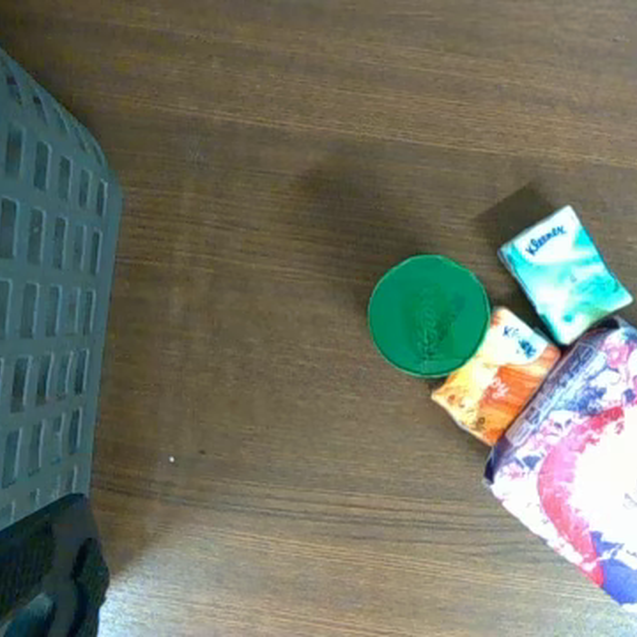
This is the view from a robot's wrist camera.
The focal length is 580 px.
Input: How much length does the teal packet have? In millimeters, please. Answer in JSON.
Output: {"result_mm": 72}
Input: the depth at the green lid? In millimeters, please. Answer in JSON.
Output: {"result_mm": 309}
Input: Distance of the teal packet from the lens? In millimeters, please. Answer in JSON.
Output: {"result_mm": 361}
Input: Planning a pinch grasp: is the teal packet narrower than the 20 mm finger gap? Answer in JSON.
Output: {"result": false}
Input: width of the green lid? In millimeters, please. Answer in JSON.
Output: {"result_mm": 63}
